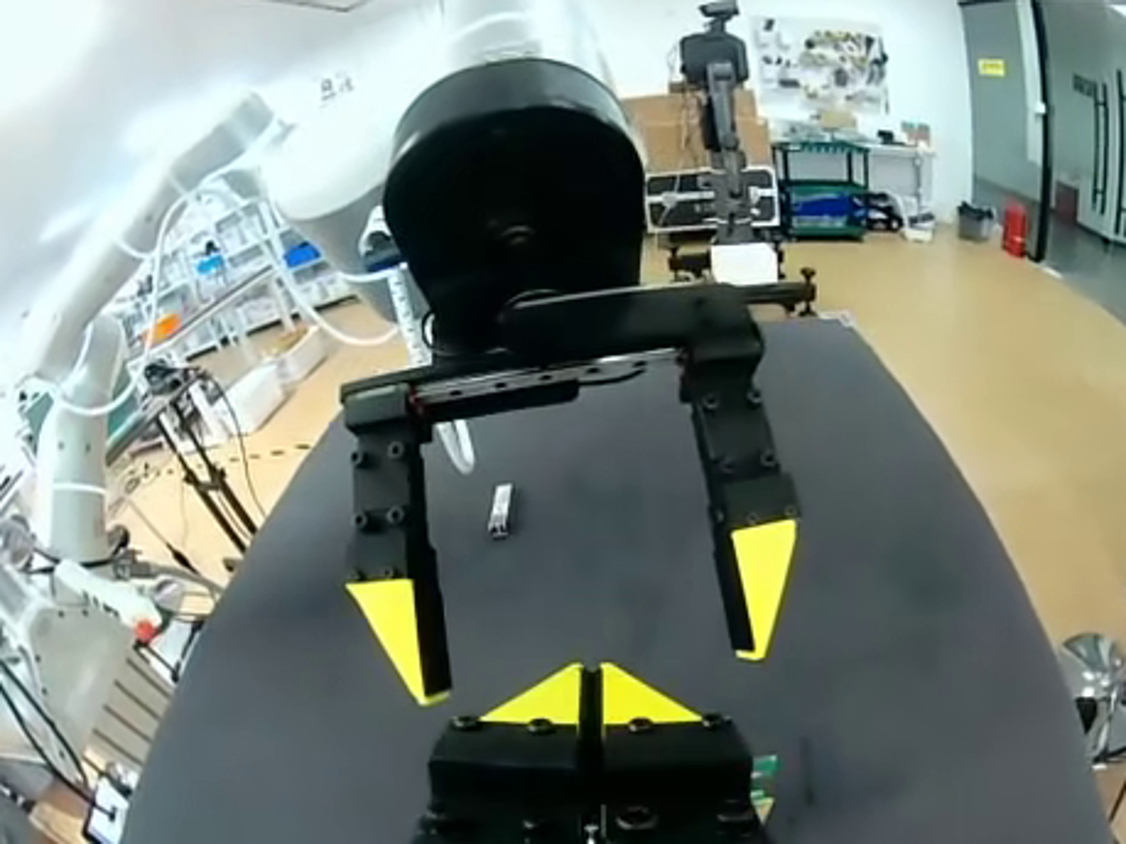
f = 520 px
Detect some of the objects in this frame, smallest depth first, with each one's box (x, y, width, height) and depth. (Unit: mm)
- small silver metal object: [488, 483, 25, 57]; 404 mm
- red fire extinguisher: [1003, 201, 25, 57]; 2585 mm
- gray trash can: [957, 201, 37, 42]; 2919 mm
- metal storage shelf: [773, 142, 98, 96]; 3060 mm

